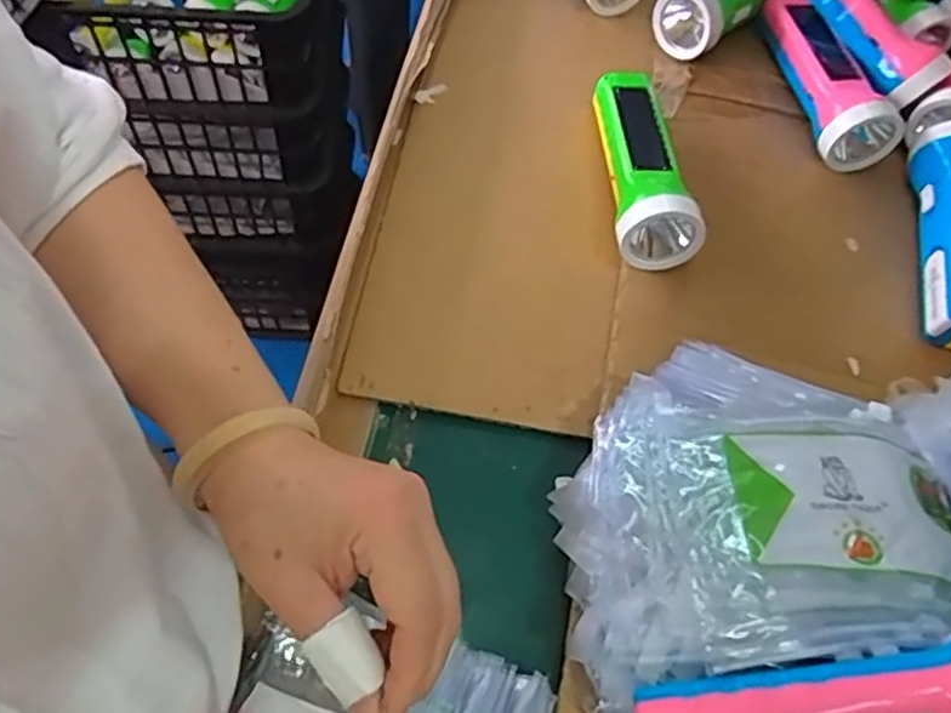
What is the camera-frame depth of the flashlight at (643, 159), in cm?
51.8
